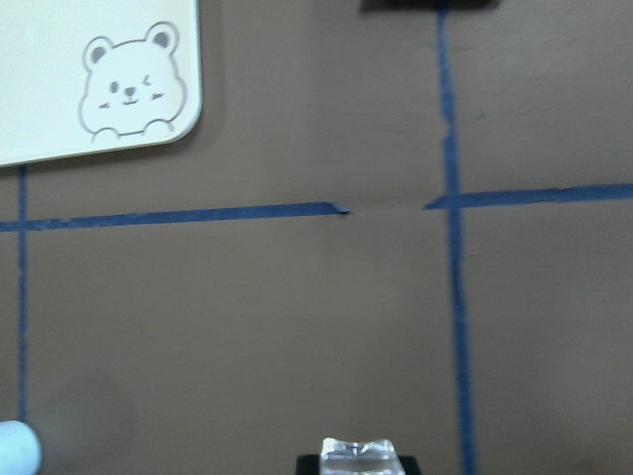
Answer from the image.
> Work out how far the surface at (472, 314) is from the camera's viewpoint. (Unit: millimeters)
305 millimeters
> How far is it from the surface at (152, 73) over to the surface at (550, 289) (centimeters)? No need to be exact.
35 centimeters
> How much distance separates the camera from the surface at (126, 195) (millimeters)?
402 millimeters
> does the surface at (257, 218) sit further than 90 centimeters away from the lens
nope
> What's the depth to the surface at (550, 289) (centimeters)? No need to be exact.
29 centimeters
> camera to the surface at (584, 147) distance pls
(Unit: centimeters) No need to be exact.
29 centimeters
